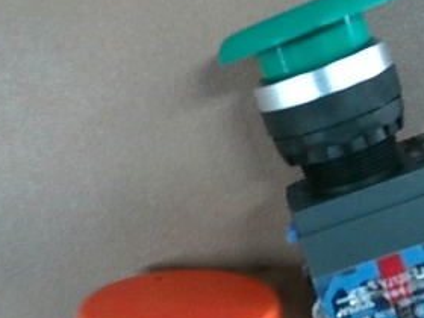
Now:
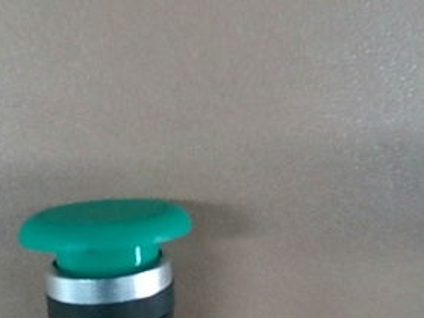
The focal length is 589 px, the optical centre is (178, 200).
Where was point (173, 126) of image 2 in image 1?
out of view
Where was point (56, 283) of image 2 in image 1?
[270, 92]
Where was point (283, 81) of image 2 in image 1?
out of view
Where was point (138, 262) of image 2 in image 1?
[354, 44]
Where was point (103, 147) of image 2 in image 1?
out of view
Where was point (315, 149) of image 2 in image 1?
out of view
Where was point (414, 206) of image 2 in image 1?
out of view
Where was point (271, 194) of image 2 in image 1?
out of view
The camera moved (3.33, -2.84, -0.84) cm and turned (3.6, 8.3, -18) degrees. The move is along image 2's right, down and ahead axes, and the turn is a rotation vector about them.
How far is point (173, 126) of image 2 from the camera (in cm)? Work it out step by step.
In image 1: out of view, so can't triangulate
Depth ≈ 14.9 cm
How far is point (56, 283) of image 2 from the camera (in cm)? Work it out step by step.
In image 1: (270, 92)
Lens distortion: small
Without the rotation = (270, 92) rotated by (-3.6, -8.3, 18) degrees = (207, 150)
Disparity in x = 207 − 56 = 151 px
Pixels from centre = 207 − 178 = 29 px
Depth = (focal length × move right − pixels from centre × move ahead) / disparity = (589 × 3.33 − 29 × (-0.84)) / 151 = (1961.37 − (-24.36)) / 151 = 1985.73 / 151 = 13.2 cm
